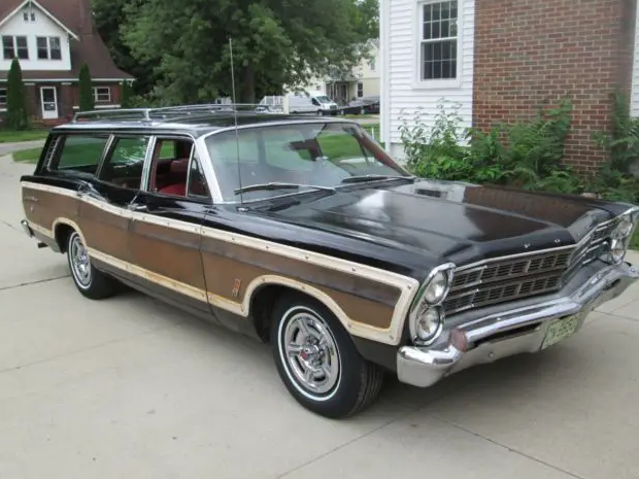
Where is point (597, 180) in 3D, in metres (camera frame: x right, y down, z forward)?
(3.74, -0.79, 9.17)

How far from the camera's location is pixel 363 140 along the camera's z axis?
17.7ft

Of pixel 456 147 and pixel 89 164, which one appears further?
pixel 456 147

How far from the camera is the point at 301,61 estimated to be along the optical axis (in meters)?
25.0

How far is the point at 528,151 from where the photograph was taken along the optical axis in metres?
9.45

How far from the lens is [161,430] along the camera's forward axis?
383 cm

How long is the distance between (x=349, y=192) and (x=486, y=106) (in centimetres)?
710

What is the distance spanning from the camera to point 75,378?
4.61 meters

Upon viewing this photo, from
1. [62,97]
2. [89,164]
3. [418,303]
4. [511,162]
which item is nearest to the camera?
[418,303]

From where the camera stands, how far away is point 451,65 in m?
11.7

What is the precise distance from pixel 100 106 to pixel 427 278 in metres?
46.3

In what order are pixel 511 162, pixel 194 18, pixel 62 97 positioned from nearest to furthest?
pixel 511 162 → pixel 194 18 → pixel 62 97

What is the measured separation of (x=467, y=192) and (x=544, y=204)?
1.90 ft

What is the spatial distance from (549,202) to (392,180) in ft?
3.81

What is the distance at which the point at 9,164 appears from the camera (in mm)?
20694

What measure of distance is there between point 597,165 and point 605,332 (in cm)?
510

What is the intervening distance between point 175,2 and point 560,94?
1534 centimetres

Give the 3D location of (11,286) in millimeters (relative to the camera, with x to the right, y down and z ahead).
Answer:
(-3143, 485, 6996)

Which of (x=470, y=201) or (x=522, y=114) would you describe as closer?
(x=470, y=201)

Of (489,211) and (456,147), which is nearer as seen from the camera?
(489,211)

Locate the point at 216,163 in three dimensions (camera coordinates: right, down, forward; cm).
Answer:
(-69, -51, 461)

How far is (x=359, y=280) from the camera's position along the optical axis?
340cm

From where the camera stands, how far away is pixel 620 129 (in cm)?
909
